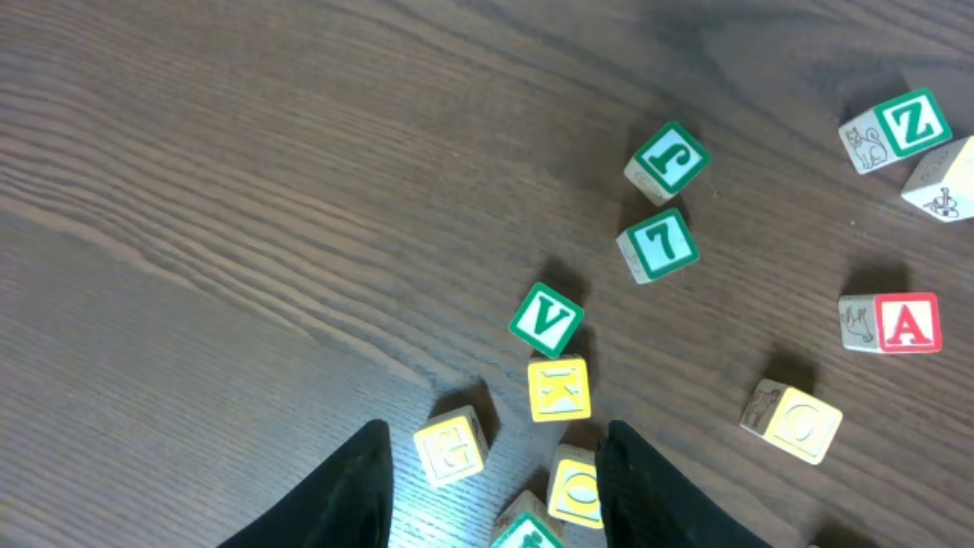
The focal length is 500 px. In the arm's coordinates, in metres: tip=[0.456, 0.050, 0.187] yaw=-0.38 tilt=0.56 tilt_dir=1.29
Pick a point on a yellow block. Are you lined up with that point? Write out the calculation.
Yellow block: at (789, 417)
Where the gripper would land: (509, 367)
Error right in the picture ~ 0.141 m
Error up in the picture ~ -0.020 m
Picture right, in the arm's axes = (cos(yaw), sin(yaw)) = (cos(-0.38), sin(-0.38)) = (0.929, -0.371)
Picture up, in the arm's axes = (-sin(yaw), cos(yaw)) = (0.371, 0.929)
Move = error right * picture right + error up * picture up = 0.141 * (0.929, -0.371) + (-0.020) * (0.371, 0.929) = (0.124, -0.071) m
New position = tip + move = (0.456, 0.050) + (0.124, -0.071) = (0.580, -0.021) m
Length of the move = sqrt(0.124**2 + (-0.071)**2) = 0.143 m
Lined up (within 0.02 m)? 0.143 >= 0.02, so no
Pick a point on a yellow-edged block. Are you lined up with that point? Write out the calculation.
Yellow-edged block: at (556, 375)
Where the gripper would land: (509, 367)
Error right in the picture ~ 0.025 m
Error up in the picture ~ -0.001 m
Picture right, in the arm's axes = (cos(yaw), sin(yaw)) = (cos(-0.38), sin(-0.38)) = (0.929, -0.371)
Picture up, in the arm's axes = (-sin(yaw), cos(yaw)) = (0.371, 0.929)
Move = error right * picture right + error up * picture up = 0.025 * (0.929, -0.371) + (-0.001) * (0.371, 0.929) = (0.023, -0.010) m
New position = tip + move = (0.456, 0.050) + (0.023, -0.010) = (0.479, 0.040) m
Length of the move = sqrt(0.023**2 + (-0.010)**2) = 0.025 m
Lined up (within 0.02 m)? 0.025 >= 0.02, so no
